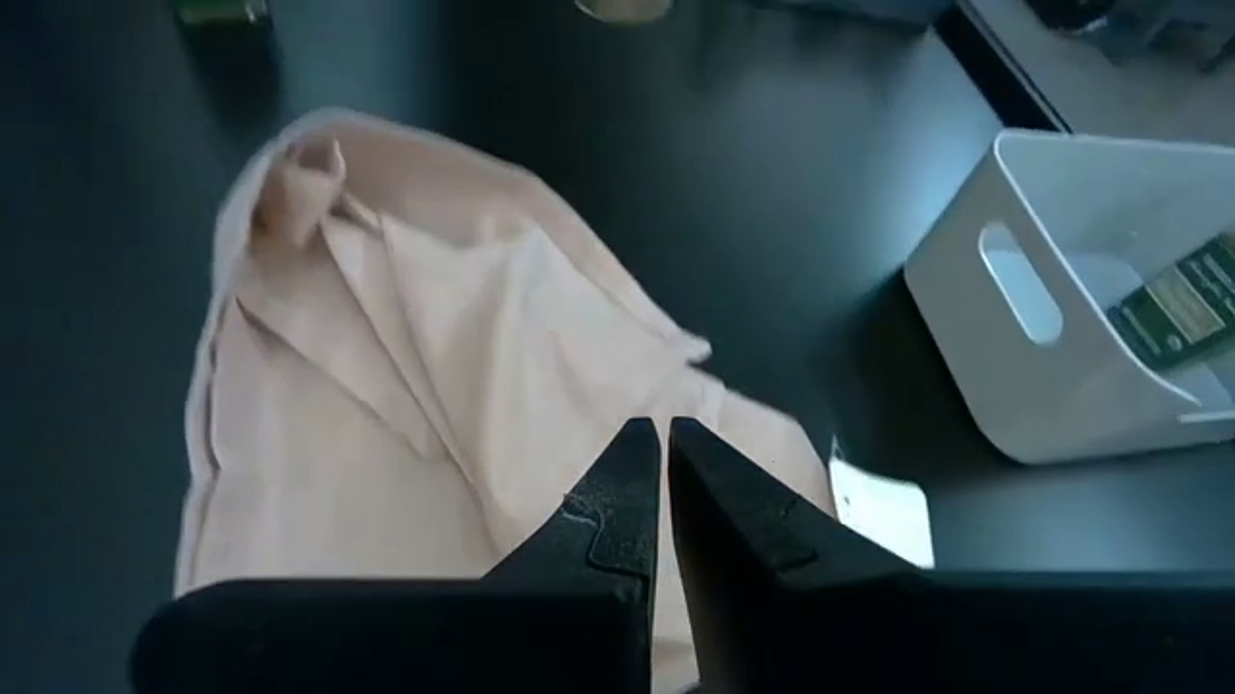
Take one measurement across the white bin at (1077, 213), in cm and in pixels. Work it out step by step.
Actual size: about 15.2 cm
Edges: (1070, 135), (1070, 459)
Size in the image = 459 - 135 = 324 px
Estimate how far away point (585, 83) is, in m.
0.364
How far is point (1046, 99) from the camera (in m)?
0.451
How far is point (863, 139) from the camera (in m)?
0.401
